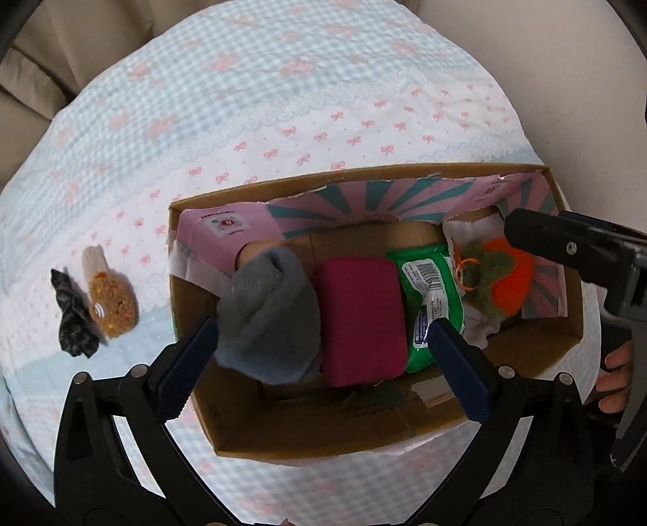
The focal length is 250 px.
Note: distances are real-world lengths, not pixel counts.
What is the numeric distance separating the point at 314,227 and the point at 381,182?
0.080 meters

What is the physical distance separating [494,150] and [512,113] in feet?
0.474

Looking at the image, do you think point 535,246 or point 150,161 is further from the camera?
point 150,161

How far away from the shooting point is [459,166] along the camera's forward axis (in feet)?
0.471

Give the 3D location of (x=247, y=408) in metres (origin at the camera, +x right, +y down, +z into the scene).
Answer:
(-0.062, 0.130, 0.166)

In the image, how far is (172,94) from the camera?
0.264 meters

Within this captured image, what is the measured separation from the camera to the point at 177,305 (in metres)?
0.130

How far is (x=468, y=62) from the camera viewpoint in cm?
29.9

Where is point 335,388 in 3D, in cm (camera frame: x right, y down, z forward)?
(1.0, 12.6, 19.9)

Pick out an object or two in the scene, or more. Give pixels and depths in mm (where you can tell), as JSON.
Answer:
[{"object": "dark patterned cloth", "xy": [71, 320]}, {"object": "bedspread", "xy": [283, 101], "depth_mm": 266}, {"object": "cardboard box", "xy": [307, 429], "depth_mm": 138}, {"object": "brown knitted toy", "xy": [111, 300], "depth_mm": 190}, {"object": "orange knitted fruit", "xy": [506, 283], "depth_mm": 165}, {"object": "green wipes pack", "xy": [429, 291], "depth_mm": 184}]

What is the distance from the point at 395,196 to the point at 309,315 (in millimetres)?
104

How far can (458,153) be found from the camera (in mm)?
253

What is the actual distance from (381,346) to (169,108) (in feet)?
1.265

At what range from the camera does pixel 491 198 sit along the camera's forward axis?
20.3 cm

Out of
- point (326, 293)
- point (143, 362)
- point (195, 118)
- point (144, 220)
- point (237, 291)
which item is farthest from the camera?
point (195, 118)

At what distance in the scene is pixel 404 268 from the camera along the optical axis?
0.199 m

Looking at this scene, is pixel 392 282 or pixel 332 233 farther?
pixel 332 233

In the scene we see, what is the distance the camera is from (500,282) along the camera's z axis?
165 mm
